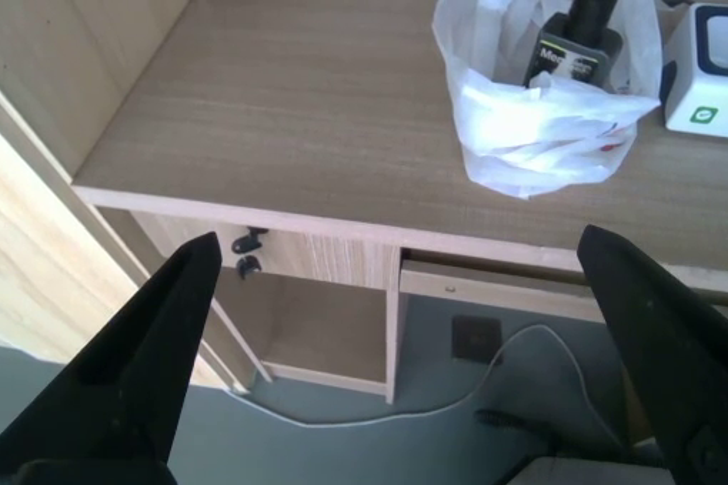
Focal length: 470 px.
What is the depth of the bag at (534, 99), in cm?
35.1
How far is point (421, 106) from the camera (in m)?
0.45
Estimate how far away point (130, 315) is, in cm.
9.4
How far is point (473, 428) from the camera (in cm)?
90.8
